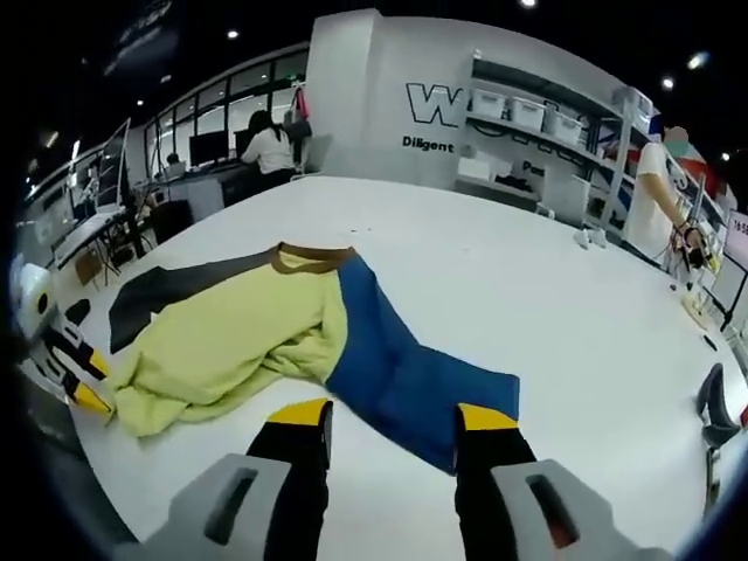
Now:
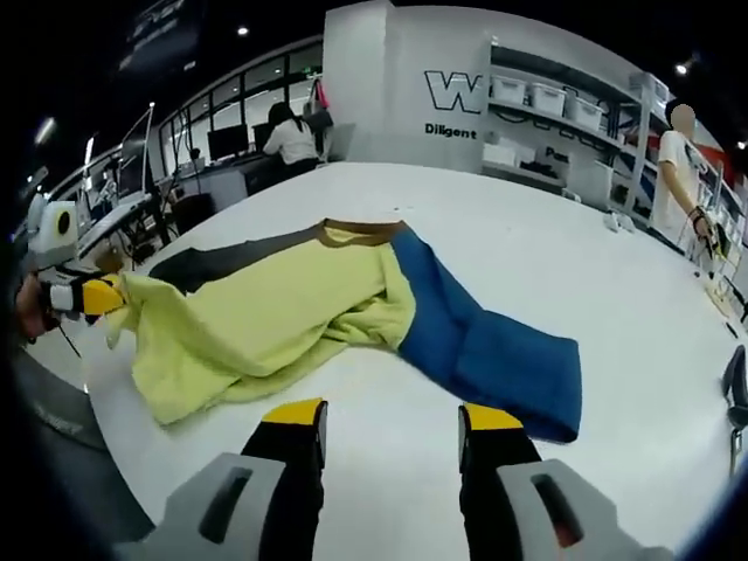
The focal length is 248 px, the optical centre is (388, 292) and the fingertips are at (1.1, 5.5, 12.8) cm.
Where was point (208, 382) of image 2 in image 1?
[164, 403]
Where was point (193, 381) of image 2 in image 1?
[153, 402]
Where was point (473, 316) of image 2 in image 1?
[406, 350]
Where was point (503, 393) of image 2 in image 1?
[426, 429]
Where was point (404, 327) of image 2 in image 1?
[332, 364]
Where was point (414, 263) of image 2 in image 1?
[356, 293]
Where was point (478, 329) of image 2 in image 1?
[409, 364]
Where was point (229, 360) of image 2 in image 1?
[181, 385]
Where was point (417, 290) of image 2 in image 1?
[354, 322]
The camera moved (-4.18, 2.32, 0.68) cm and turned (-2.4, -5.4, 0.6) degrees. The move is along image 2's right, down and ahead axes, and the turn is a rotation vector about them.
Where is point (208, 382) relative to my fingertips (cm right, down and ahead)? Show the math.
In image 1: (164, 403)
Lens distortion: too large to triangulate
Estimated depth ~ 15.7 cm
Right of the camera ~ -15.2 cm
Down from the camera ~ 7.6 cm
Offset = (right, down, depth) - fingertips = (-15.2, 7.6, 15.7) - (1.1, 5.5, 12.8) = (-16.3, 2.1, 2.9) cm
Between the fingers? no
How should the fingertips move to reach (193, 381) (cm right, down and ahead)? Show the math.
In image 1: (153, 402)
Lens distortion: too large to triangulate
Estimated depth ~ 15.3 cm
Right of the camera ~ -16.8 cm
Down from the camera ~ 7.7 cm
Offset = (right, down, depth) - fingertips = (-16.8, 7.7, 15.3) - (1.1, 5.5, 12.8) = (-17.9, 2.2, 2.5) cm
Between the fingers? no
